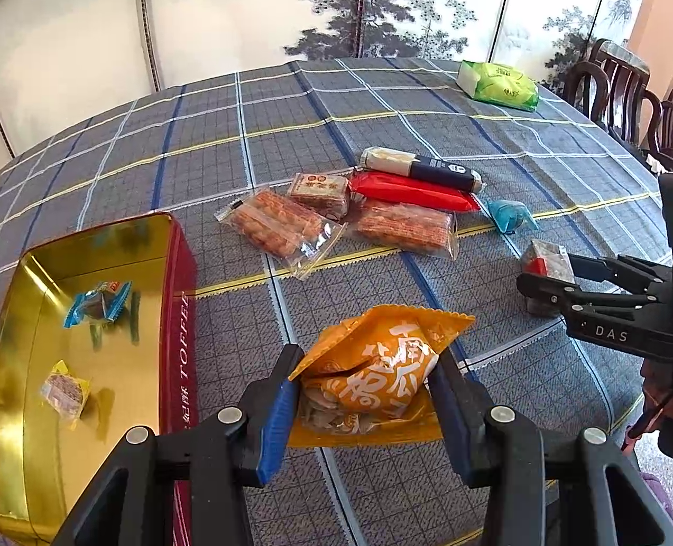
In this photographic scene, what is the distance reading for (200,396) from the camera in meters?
0.184

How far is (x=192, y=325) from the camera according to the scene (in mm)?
208

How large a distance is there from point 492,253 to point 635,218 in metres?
0.291

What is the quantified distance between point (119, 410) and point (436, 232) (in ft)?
0.888

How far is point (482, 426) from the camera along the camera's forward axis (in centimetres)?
6.9

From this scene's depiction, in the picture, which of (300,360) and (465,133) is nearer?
(300,360)

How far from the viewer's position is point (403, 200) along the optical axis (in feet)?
0.859

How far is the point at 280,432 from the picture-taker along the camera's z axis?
0.082m

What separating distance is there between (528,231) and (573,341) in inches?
4.76

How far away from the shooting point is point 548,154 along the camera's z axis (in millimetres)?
374

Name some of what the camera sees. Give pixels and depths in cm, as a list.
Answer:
- red-and-gold toffee tin [182,291]: 19.8 cm
- orange snack bag [376,370]: 9.5 cm

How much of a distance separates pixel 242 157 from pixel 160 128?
186 millimetres

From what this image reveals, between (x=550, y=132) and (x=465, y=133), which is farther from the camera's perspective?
(x=550, y=132)

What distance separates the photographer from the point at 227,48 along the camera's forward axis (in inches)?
23.22

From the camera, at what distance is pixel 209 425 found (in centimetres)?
7.3

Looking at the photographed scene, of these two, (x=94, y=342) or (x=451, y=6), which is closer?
(x=94, y=342)

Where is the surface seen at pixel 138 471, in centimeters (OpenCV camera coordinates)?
(-4.7, 4.6, 5.5)

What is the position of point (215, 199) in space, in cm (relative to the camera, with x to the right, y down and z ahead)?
(-11.7, -6.9, 29.3)
